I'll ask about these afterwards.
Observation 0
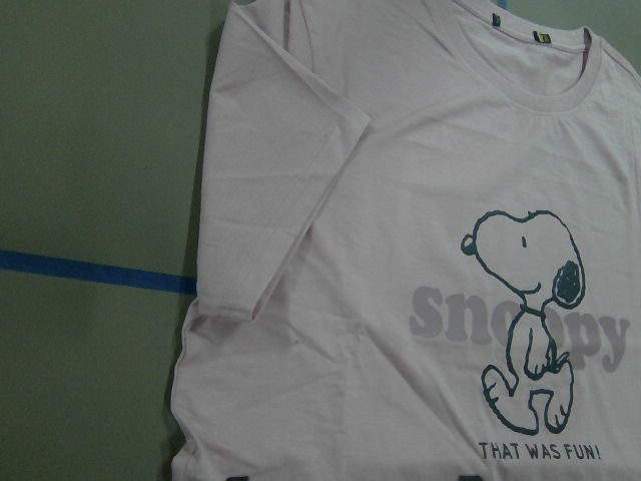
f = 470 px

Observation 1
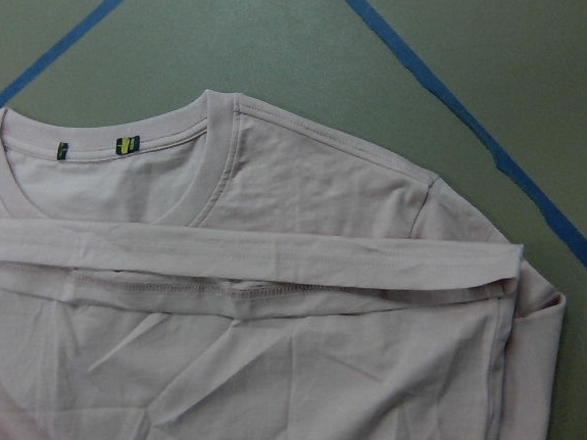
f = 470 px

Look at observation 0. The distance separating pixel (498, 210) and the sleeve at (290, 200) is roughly 17.0cm.
